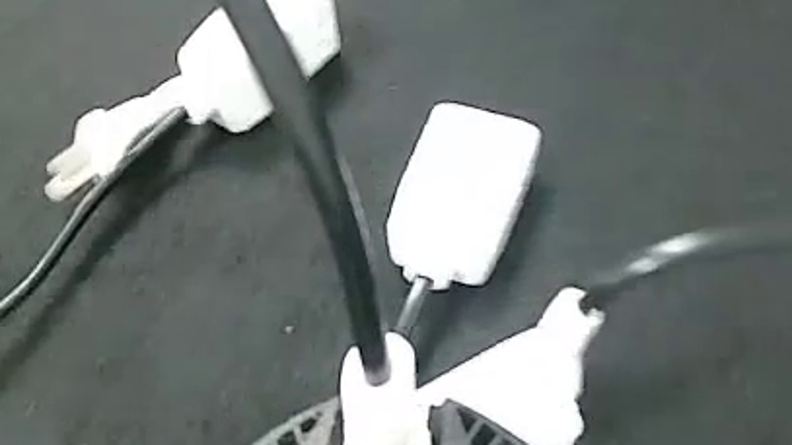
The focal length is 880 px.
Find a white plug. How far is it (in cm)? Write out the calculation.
Location: (524, 383)
Opposite edges: (502, 343), (572, 443)
Apparent span = √((572 − 502)² + (443 − 343)²) = 122 px
Actual span ≈ 3.0 cm
Distance from the camera = focal length × actual span / apparent span = 880 × 3.0 / 122 = 21.6 cm
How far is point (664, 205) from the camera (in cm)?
26.2
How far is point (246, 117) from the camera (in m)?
0.268
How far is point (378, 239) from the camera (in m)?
0.259
